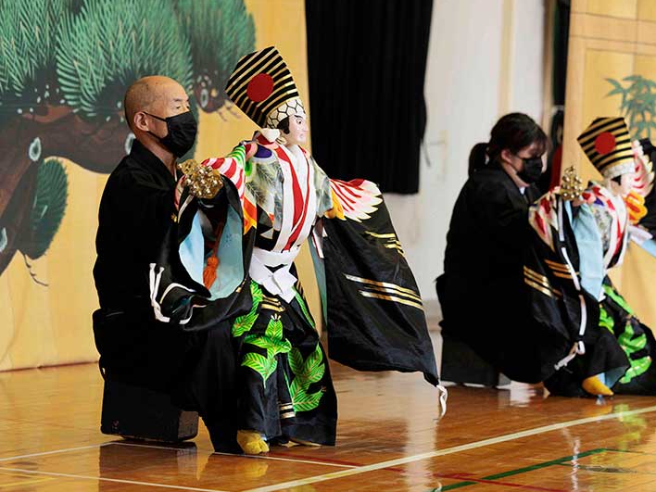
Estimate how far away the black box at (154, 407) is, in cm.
687.8
